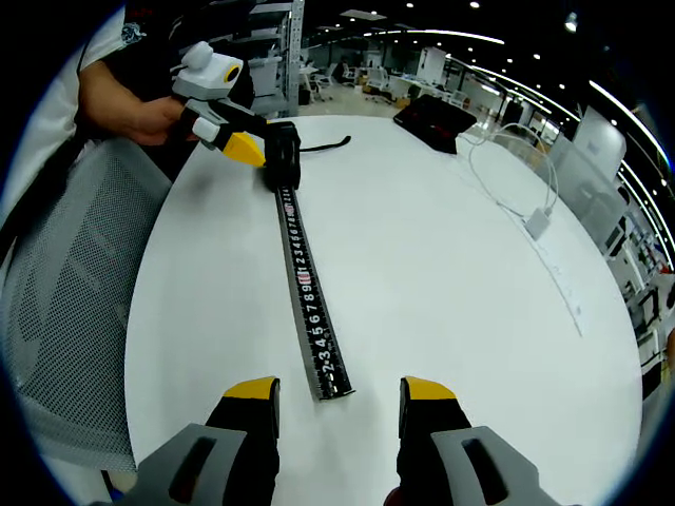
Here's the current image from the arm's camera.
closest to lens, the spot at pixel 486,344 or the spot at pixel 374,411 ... the spot at pixel 374,411
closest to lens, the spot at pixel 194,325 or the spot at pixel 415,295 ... the spot at pixel 194,325
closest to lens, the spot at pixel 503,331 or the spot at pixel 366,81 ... the spot at pixel 503,331
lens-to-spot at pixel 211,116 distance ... 6.6 in
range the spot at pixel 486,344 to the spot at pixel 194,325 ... 11.0 in
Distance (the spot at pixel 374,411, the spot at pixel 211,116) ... 12.6 in
